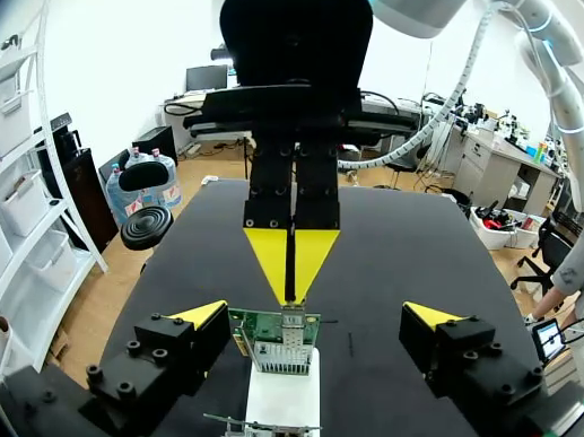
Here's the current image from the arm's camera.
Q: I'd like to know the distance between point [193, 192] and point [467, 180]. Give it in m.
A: 2.41 metres.
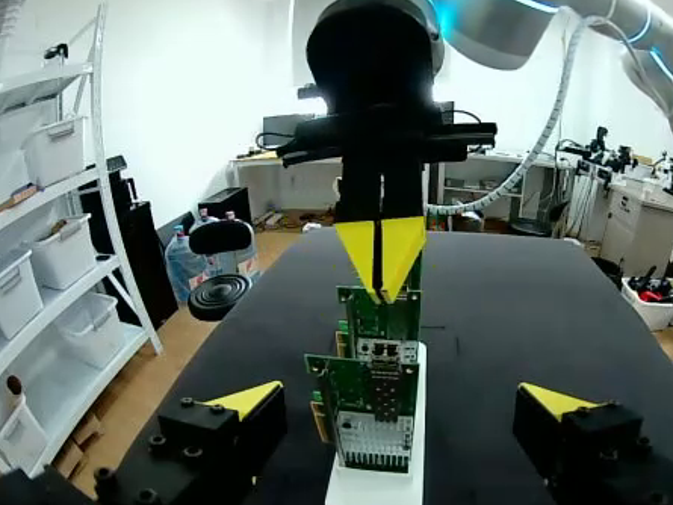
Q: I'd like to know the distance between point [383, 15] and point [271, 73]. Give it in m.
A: 3.50 metres.
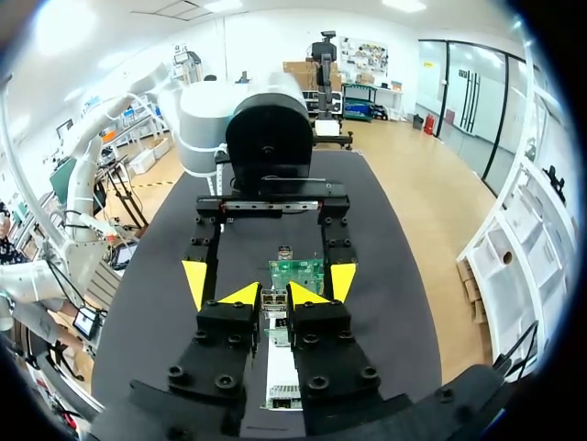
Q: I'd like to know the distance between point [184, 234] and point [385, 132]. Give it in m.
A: 3.38 metres.
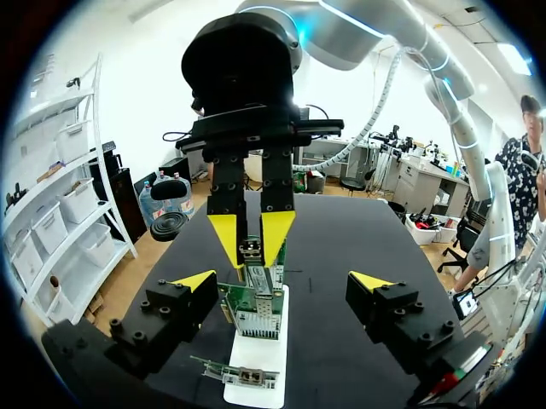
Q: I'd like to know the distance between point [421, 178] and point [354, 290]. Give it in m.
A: 1.97 metres.
